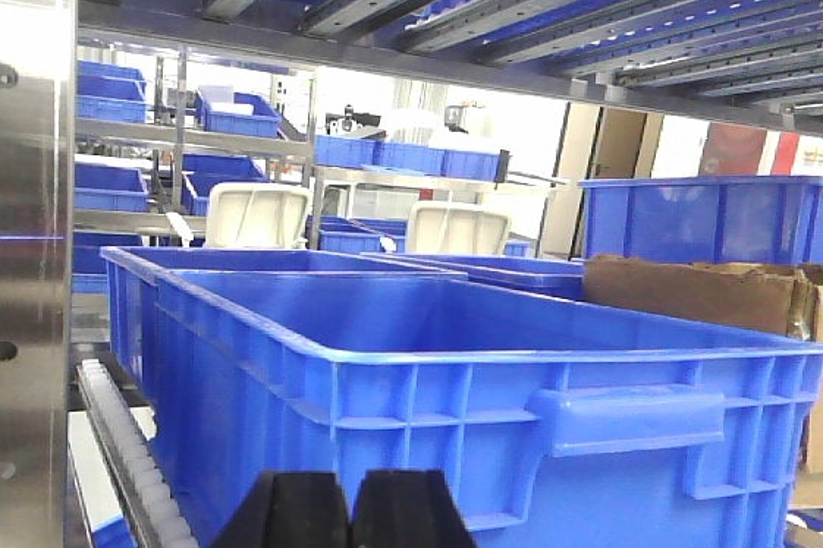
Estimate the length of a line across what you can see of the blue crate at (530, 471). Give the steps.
Actual span ≈ 45.9 cm
Endpoints: (156, 407), (784, 515)
Span in the image = √((784 - 156)² + (515 - 407)²) = 637 px
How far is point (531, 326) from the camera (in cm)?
65.6
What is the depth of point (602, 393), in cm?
35.7
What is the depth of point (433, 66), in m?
0.978
